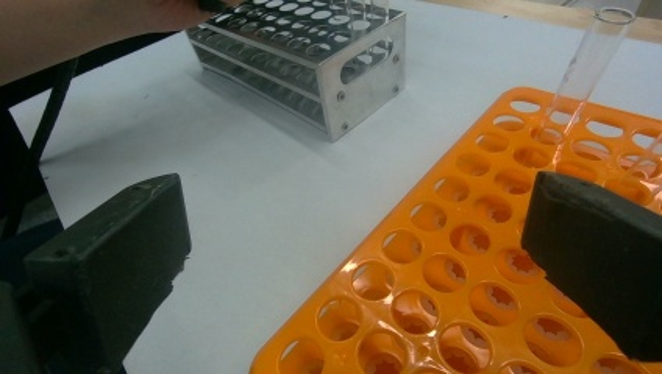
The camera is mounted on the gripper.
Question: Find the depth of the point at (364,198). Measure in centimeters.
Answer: 24.8

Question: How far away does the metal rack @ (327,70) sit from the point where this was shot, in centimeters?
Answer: 25.1

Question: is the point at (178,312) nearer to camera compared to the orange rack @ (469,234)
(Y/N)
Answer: N.

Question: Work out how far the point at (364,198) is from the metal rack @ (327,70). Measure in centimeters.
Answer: 9.9

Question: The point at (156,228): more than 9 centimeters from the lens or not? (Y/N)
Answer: N.

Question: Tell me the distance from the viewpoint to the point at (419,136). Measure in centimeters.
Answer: 28.4

